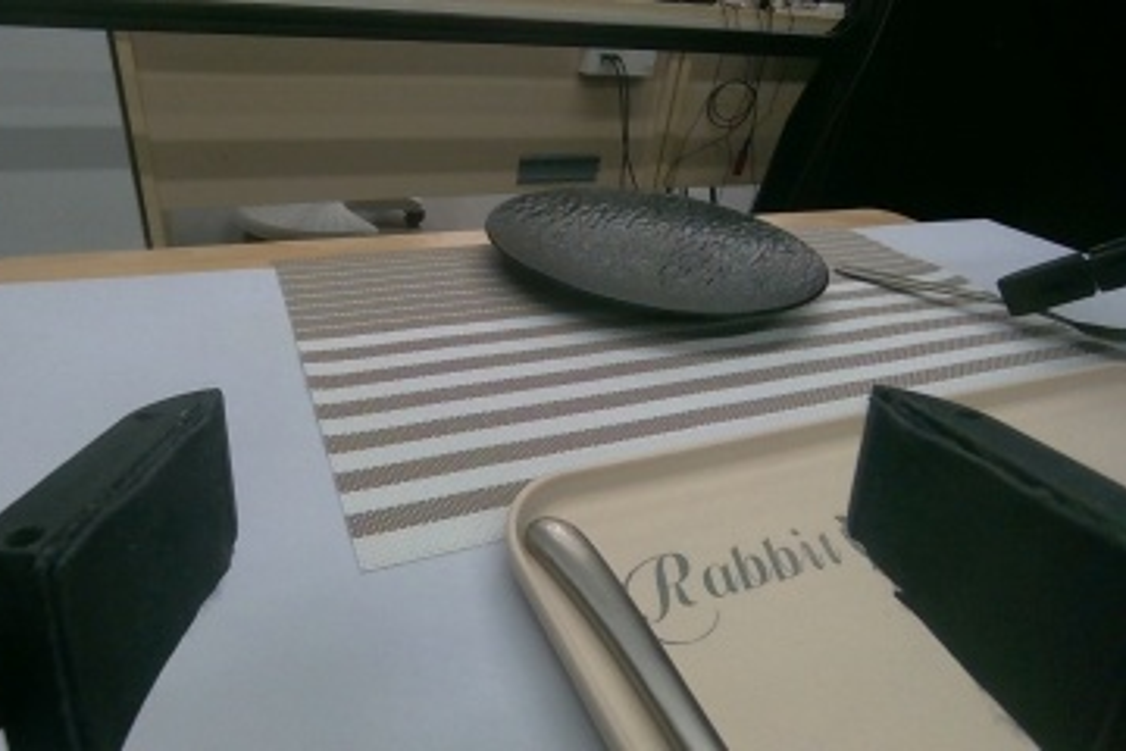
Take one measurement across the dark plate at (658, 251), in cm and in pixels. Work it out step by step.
Actual size ~ 20.2 cm
Edges: (485, 227), (826, 275)
Size in the image = sqrt((826 - 485)**2 + (275 - 227)**2) = 344 px
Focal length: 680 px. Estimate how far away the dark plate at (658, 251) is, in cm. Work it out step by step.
Distance = focal length * actual size / size in the image = 680 * 20.2 / 344 = 39.9 cm
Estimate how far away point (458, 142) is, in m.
1.452
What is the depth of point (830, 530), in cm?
23.6
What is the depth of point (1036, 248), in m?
0.544
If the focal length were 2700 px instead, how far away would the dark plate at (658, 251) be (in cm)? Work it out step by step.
Distance = focal length * actual size / size in the image = 2700 * 20.2 / 344 = 158.5 cm
